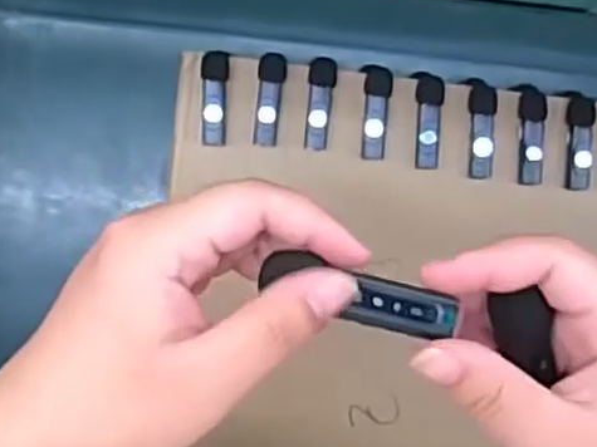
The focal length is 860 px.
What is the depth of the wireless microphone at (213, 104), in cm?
59.8
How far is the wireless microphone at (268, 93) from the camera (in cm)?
59.9
